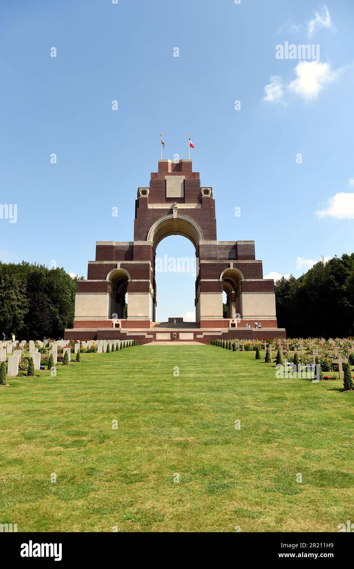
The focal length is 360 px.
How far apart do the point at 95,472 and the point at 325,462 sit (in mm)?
2758

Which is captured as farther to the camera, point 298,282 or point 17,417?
point 298,282

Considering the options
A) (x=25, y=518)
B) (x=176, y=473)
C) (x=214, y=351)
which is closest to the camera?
(x=25, y=518)

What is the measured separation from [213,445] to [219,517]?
1.82 m

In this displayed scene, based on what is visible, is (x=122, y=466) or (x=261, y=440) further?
(x=261, y=440)

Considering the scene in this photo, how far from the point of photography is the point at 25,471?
13.9 feet

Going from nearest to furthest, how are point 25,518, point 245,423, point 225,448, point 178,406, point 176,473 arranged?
point 25,518
point 176,473
point 225,448
point 245,423
point 178,406

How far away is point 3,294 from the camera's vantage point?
4712cm

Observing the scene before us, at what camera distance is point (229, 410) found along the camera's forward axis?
698 cm

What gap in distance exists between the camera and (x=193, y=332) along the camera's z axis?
4222 centimetres

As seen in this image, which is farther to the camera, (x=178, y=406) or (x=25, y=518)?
(x=178, y=406)

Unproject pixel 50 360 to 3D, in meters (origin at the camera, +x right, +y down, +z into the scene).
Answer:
(-4.77, 2.87, 13.79)

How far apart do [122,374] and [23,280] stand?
4627 centimetres

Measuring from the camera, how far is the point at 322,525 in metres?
3.13

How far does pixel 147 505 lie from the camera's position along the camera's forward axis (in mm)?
3404

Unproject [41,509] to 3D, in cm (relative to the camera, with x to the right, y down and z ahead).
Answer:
(-125, 208, 336)

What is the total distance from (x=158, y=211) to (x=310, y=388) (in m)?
44.8

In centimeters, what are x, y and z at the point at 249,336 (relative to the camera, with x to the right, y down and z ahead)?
(745, 540, 3769)

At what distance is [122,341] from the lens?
32.3 meters

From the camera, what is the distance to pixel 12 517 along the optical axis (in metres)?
3.25

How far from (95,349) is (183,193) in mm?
34198

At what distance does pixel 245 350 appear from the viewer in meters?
25.1

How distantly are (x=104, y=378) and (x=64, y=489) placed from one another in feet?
25.3
